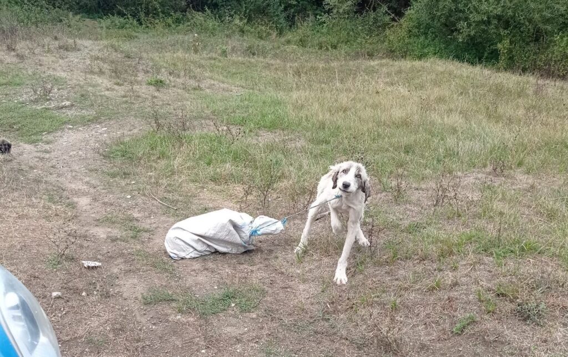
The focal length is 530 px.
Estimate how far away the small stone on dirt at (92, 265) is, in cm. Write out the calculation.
Endpoints: (81, 264), (101, 265)
True span ≈ 15.3 cm
Span in the image = √((101 − 81)² + (265 − 264)²) = 20 px
Depth = focal length × true span ÷ span in the image = 530 × 15.3 ÷ 20 = 405.4 cm
